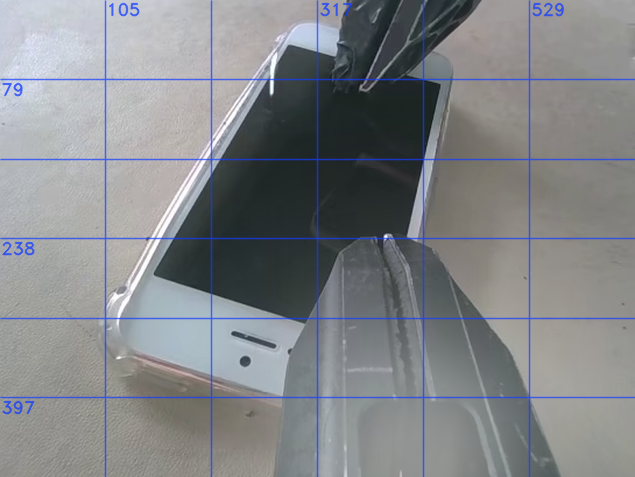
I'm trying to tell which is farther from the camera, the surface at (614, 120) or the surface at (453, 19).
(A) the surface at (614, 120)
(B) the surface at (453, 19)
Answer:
(A) the surface at (614, 120)
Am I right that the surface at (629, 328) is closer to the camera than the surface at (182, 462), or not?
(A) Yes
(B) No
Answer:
(B) No
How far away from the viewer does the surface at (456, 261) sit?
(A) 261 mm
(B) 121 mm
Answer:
(B) 121 mm
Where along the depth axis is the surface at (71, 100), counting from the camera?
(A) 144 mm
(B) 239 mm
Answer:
(A) 144 mm
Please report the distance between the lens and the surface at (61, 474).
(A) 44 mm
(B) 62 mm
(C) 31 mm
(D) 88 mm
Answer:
(D) 88 mm
